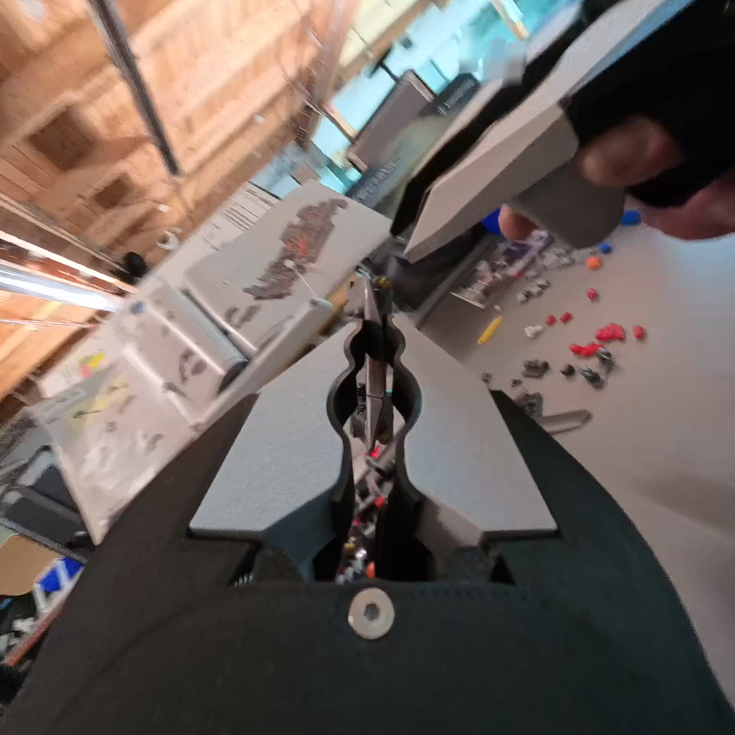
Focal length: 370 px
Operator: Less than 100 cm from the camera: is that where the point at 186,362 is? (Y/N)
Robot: Y.
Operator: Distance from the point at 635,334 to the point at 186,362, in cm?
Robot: 45.0 cm.
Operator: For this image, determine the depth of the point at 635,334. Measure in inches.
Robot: 10.5 in.
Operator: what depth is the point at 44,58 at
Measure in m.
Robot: 2.731 m.
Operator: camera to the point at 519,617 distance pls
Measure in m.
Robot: 0.049 m.
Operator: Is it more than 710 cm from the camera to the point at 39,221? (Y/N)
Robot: N.
